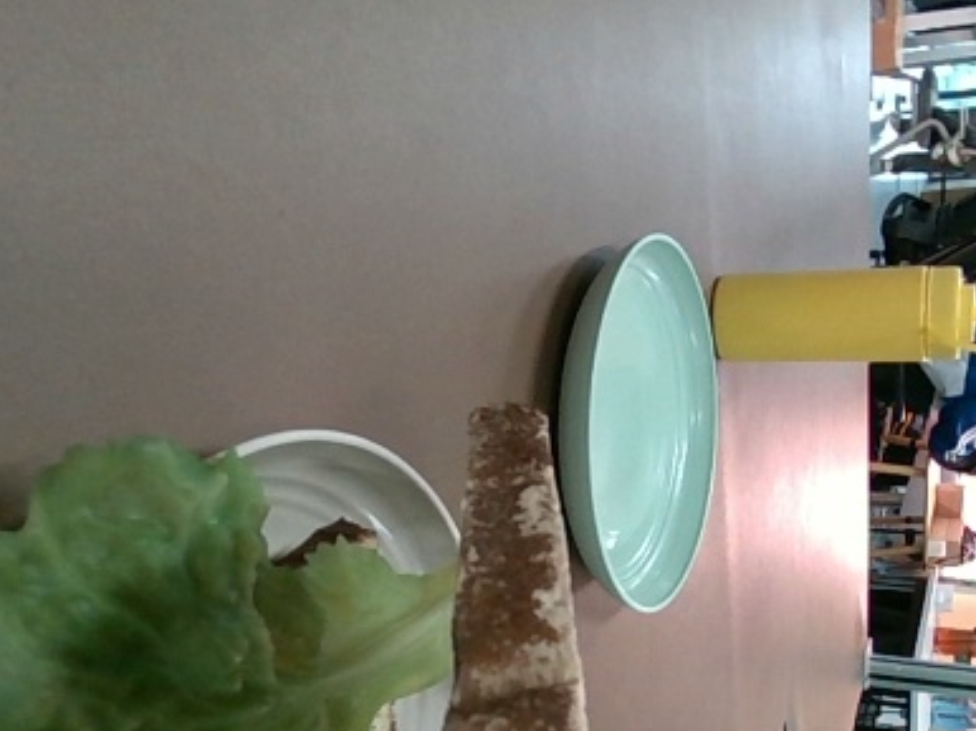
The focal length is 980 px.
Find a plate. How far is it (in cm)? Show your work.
Pixel: (638, 405)
Edges: (638, 241), (638, 608)
Span in the image = 608 - 241 = 367 px
Actual span: about 19.5 cm
Distance from the camera = focal length * actual span / span in the image = 980 * 19.5 / 367 = 52.1 cm
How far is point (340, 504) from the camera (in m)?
0.30
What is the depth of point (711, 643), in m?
0.74
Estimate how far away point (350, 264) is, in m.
0.32
